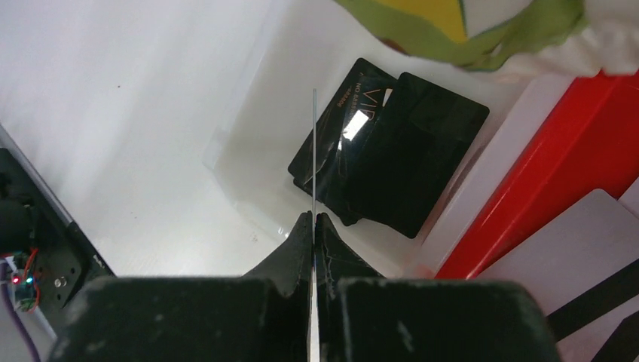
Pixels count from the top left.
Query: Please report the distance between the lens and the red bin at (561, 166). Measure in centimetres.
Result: Approximately 10.6 cm
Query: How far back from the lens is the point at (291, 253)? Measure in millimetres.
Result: Approximately 95 mm
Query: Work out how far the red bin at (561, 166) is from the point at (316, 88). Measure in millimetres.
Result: Approximately 152 mm
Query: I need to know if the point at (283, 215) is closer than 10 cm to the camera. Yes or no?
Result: No
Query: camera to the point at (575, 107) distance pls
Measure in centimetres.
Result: Approximately 10.1 cm
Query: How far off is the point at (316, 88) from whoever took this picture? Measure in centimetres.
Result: Approximately 22.1 cm
